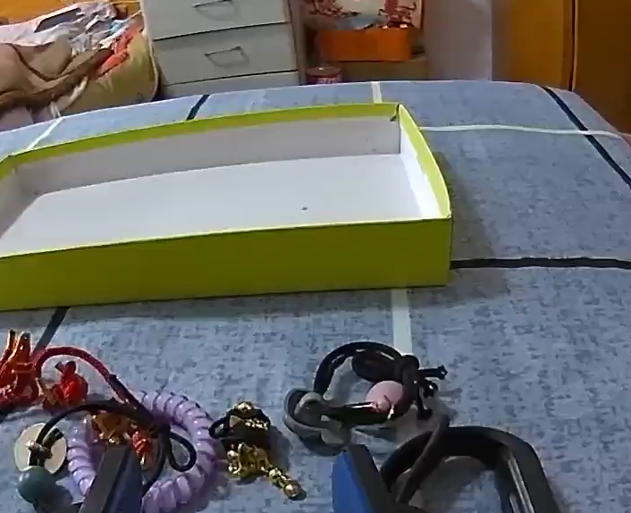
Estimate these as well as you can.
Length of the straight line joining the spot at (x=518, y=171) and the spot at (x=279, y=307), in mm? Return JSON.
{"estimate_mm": 184}
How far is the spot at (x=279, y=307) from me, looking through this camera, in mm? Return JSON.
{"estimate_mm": 229}
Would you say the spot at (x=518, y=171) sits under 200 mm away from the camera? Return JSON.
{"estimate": false}
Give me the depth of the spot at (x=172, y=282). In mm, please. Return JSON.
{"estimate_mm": 231}
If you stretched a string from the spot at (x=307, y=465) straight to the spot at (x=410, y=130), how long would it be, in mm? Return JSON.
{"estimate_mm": 210}
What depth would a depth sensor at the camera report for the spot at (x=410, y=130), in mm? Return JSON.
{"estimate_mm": 311}
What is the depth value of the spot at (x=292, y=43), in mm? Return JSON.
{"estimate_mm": 1377}
